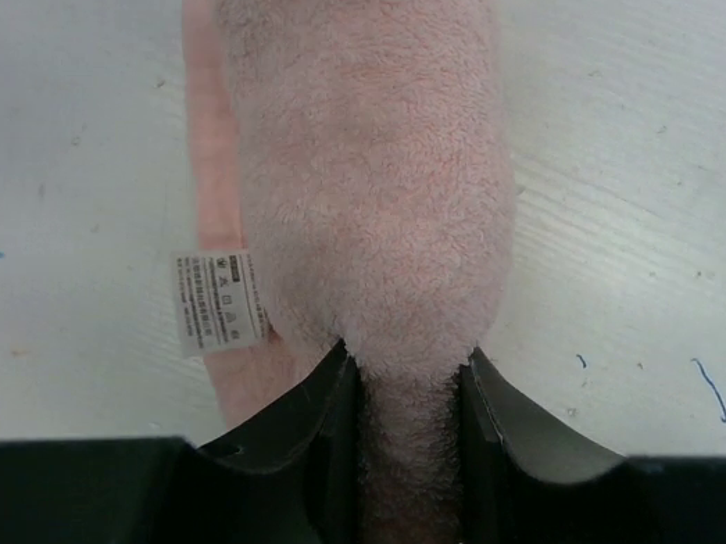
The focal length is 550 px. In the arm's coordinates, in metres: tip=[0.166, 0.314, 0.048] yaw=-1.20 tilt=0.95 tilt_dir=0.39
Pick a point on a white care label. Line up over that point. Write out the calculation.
White care label: pixel (220, 314)
Going straight down, the gripper lands at: (410, 350)
Error right in the picture ~ -0.060 m
Error up in the picture ~ 0.011 m
Picture right, in the arm's axes = (cos(yaw), sin(yaw)) = (cos(-1.20), sin(-1.20)) = (0.362, -0.932)
Picture up, in the arm's axes = (-sin(yaw), cos(yaw)) = (0.932, 0.362)
Move = error right * picture right + error up * picture up = -0.060 * (0.362, -0.932) + 0.011 * (0.932, 0.362) = (-0.011, 0.060) m
Target = tip + move = (0.166, 0.314) + (-0.011, 0.060) = (0.155, 0.374) m
Distance to move = sqrt((-0.011)**2 + 0.060**2) = 0.061 m
Lined up before moving (within 0.02 m)? 0.061 >= 0.02, so no
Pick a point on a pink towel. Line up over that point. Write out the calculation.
Pink towel: pixel (378, 192)
Going straight down, the gripper lands at: (410, 350)
Error right in the picture ~ -0.006 m
Error up in the picture ~ 0.037 m
Picture right, in the arm's axes = (cos(yaw), sin(yaw)) = (cos(-1.20), sin(-1.20)) = (0.362, -0.932)
Picture up, in the arm's axes = (-sin(yaw), cos(yaw)) = (0.932, 0.362)
Move = error right * picture right + error up * picture up = -0.006 * (0.362, -0.932) + 0.037 * (0.932, 0.362) = (0.032, 0.019) m
Target = tip + move = (0.166, 0.314) + (0.032, 0.019) = (0.198, 0.333) m
Distance to move = sqrt(0.032**2 + 0.019**2) = 0.037 m
Lined up before moving (within 0.02 m)? 0.037 >= 0.02, so no
